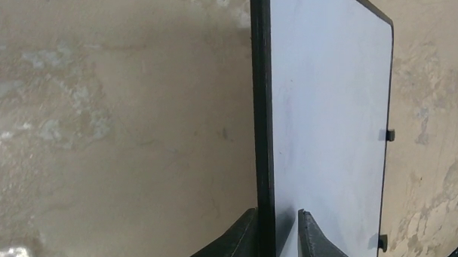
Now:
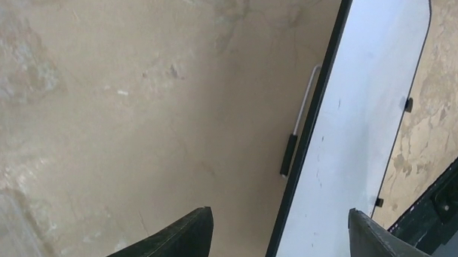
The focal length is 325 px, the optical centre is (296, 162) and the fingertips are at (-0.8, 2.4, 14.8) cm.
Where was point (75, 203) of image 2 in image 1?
out of view
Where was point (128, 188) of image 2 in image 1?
[152, 247]
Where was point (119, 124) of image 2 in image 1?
[158, 180]
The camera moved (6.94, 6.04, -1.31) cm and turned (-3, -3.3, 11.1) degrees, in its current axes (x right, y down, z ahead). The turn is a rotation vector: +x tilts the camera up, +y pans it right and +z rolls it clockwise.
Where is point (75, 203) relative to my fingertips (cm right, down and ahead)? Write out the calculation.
Same point in image 1: out of view, so can't triangulate
Estimated depth ≈ 30.6 cm
Right of the camera ≈ -21.1 cm
Down from the camera ≈ 3.9 cm
From the fingertips = (right, down, depth) - fingertips = (-21.1, 3.9, 30.6) - (-0.8, 2.4, 14.8) = (-20.3, 1.5, 15.8) cm
Between the fingers? no
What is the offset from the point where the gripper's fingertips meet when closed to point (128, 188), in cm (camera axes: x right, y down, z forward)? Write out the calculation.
Same point in image 1: (152, 247)
Lens distortion: small
Without the rotation = (152, 247) rotated by (3, 3.3, -11.1) degrees = (192, 251)
Parallax in x = 192 - 128 = 64 px
Pixels from centre = 192 - 296 = -104 px
Depth = (focal length * move right - pixels from centre * move ahead) / parallax = (325 * 6.94 - (-104) * (-1.31)) / 64 = (2255.5 - 136.24) / 64 = 2119.26 / 64 = 33.1 cm
Right of the camera = (x - centre x) * depth / focal length = (128 - 296) * 33.1 / 325 = -17.1 cm
Down from the camera = (y - centre y) * depth / focal length = (188 - 162) * 33.1 / 325 = 2.6 cm
From the fingertips = (right, down, depth) - fingertips = (-17.1, 2.6, 33.1) - (-0.8, 2.4, 14.8) = (-16.3, 0.2, 18.3) cm
Between the fingers? no
